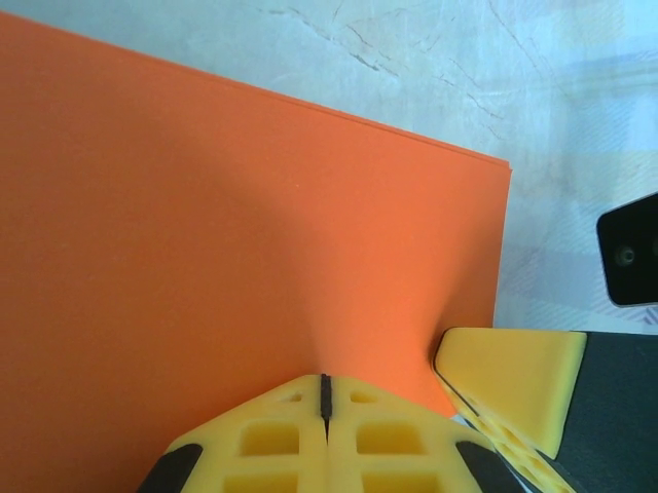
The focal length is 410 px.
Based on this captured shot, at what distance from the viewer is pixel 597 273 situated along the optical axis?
0.289 meters

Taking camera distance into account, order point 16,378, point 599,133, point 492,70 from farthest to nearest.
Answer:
point 599,133 > point 492,70 > point 16,378

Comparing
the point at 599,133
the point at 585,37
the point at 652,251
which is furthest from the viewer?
the point at 599,133

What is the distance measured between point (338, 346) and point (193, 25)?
74 mm

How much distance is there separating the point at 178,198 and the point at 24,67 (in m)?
0.026

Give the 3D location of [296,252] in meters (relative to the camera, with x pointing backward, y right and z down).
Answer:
(-0.086, -0.006, 0.001)

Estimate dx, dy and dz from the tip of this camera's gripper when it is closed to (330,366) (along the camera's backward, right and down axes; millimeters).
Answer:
(-6, 1, -6)

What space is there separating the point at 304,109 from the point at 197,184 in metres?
0.028

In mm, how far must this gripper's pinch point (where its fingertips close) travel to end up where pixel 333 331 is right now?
16

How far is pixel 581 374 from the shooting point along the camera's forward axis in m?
0.107

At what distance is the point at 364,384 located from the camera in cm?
8.4

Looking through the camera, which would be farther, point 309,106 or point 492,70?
point 492,70

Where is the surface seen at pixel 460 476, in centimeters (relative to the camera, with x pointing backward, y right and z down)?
(-5.5, 1.9, 3.2)

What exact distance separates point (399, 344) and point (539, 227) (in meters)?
0.114

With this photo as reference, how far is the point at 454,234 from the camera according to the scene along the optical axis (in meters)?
0.133

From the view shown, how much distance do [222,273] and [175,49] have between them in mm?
38

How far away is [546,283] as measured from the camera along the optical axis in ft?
0.686

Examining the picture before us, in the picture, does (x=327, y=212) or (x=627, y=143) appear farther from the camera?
(x=627, y=143)

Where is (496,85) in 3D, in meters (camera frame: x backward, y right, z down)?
(-0.140, 0.060, -0.057)

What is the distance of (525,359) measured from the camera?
113 mm

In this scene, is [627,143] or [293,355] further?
[627,143]

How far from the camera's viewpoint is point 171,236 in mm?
66

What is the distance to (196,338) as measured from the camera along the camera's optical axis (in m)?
0.072

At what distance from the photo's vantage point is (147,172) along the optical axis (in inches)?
2.45

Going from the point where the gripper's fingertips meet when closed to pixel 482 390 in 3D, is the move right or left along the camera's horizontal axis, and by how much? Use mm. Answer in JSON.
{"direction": "right", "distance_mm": 45}

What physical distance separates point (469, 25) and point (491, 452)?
0.389 ft

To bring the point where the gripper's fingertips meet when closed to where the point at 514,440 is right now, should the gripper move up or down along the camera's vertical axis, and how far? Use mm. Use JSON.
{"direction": "down", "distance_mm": 21}
